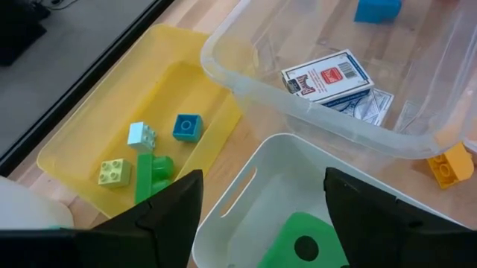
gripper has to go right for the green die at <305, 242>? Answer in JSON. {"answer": true}
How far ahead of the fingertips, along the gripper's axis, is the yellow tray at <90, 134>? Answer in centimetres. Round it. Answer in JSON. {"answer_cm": 22}
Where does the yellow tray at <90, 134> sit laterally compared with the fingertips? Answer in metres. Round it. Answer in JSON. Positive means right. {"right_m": -0.22}
